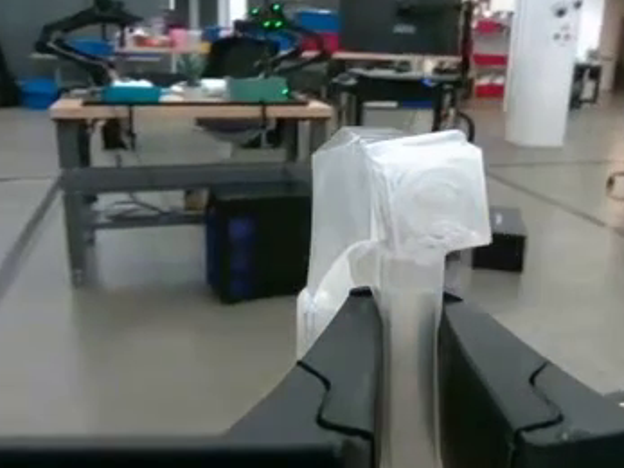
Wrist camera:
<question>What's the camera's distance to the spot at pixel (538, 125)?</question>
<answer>It's 556.6 cm away.</answer>
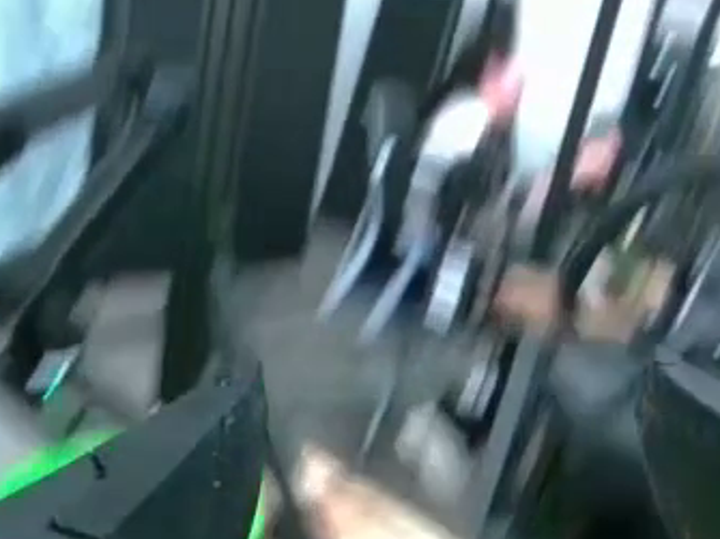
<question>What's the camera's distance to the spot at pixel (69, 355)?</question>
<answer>It's 76.3 cm away.</answer>
